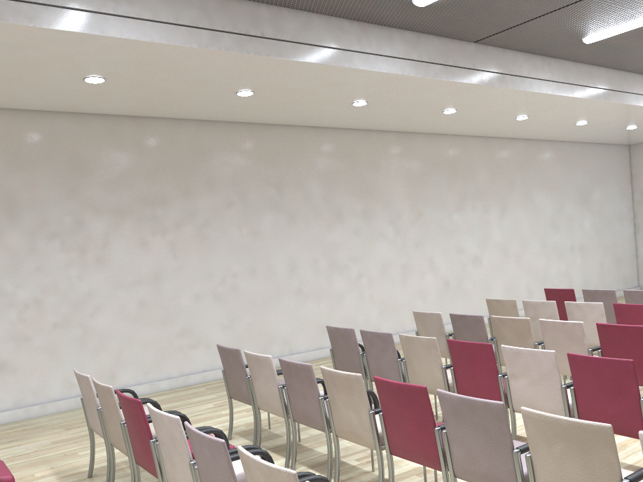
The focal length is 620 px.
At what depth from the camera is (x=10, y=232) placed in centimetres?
700

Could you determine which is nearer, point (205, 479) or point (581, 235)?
point (205, 479)

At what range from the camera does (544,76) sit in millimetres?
8323

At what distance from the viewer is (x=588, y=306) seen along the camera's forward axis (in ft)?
21.7

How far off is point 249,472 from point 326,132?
7.54m

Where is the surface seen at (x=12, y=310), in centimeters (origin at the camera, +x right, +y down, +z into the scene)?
(-347, 78, 698)

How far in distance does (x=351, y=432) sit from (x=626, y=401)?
173cm

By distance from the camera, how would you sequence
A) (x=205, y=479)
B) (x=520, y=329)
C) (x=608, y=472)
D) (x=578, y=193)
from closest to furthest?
(x=608, y=472)
(x=205, y=479)
(x=520, y=329)
(x=578, y=193)

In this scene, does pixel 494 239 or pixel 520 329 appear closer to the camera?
pixel 520 329

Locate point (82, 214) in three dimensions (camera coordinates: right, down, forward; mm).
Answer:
(-2869, -314, 7461)

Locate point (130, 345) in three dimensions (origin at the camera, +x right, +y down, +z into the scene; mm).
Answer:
(-2378, 1296, 7719)

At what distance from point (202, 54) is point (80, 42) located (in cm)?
105

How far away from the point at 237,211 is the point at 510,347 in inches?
200

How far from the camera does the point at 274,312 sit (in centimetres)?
894

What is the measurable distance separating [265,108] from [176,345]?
10.7 ft

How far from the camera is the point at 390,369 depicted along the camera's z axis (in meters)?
5.61

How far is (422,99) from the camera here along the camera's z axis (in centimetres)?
815

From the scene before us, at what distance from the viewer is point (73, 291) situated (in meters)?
7.36

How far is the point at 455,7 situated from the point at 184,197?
13.5 feet

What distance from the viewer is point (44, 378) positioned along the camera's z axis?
713 centimetres

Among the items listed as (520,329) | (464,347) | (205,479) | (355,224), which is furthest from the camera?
(355,224)

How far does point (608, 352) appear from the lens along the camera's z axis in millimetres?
5184
